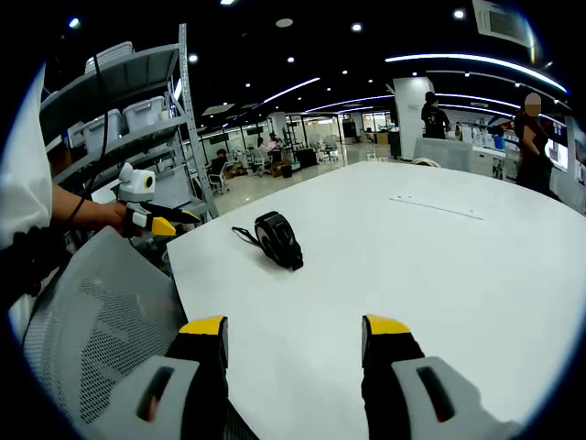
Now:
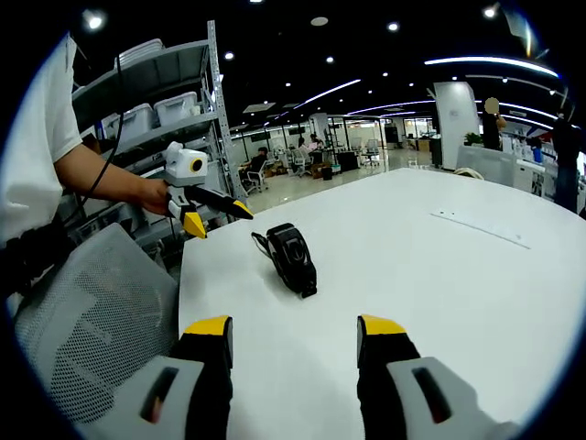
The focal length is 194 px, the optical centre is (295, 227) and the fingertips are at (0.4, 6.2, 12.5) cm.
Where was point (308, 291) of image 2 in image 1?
[296, 264]
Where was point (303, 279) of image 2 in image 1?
[290, 255]
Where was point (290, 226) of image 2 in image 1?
[275, 213]
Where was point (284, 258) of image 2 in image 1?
[274, 239]
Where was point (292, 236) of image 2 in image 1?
[279, 220]
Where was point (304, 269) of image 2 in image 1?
[291, 247]
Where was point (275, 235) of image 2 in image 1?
[264, 221]
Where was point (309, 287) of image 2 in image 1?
[297, 261]
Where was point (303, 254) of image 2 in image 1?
[290, 234]
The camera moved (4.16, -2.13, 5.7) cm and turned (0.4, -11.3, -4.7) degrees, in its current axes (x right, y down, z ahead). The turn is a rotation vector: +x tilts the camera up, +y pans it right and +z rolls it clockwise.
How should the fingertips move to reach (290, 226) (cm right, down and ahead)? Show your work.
In image 1: (275, 213)
Lens distortion: small
Corrected for the turn = (275, 213) rotated by (-0.4, 11.3, 4.7) degrees = (315, 214)
Disparity in x = 315 − 290 = 25 px
Pixels from centre = 315 − 295 = 20 px
Depth = (focal length × move right − pixels from centre × move ahead) / disparity = (194 × 4.16 − 20 × 5.7) / 25 = (807.04 − 114) / 25 = 693.04 / 25 = 27.7 cm
Right of the camera = (x − centre x) × depth / focal length = (290 − 295) × 27.7 / 194 = -0.7 cm
Down from the camera = (y − centre y) × depth / focal length = (226 − 227) × 27.7 / 194 = -0.1 cm
Offset = (right, down, depth) − fingertips = (-0.7, -0.1, 27.7) − (0.4, 6.2, 12.5) = (-1.1, -6.3, 15.2) cm
Would the fingertips close on that exact spot? no
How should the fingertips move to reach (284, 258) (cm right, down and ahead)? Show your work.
In image 1: (274, 239)
Lens distortion: small
Corrected for the turn = (274, 239) rotated by (-0.4, 11.3, 4.7) degrees = (311, 240)
Disparity in x = 311 − 284 = 27 px
Pixels from centre = 311 − 295 = 16 px
Depth = (focal length × move right − pixels from centre × move ahead) / disparity = (194 × 4.16 − 16 × 5.7) / 27 = (807.04 − 91.2) / 27 = 715.84 / 27 = 26.5 cm
Right of the camera = (x − centre x) × depth / focal length = (284 − 295) × 26.5 / 194 = -1.5 cm
Down from the camera = (y − centre y) × depth / focal length = (258 − 227) × 26.5 / 194 = 4.2 cm
Offset = (right, down, depth) − fingertips = (-1.5, 4.2, 26.5) − (0.4, 6.2, 12.5) = (-1.9, -2.0, 14.0) cm
Would the fingertips close on that exact spot? no
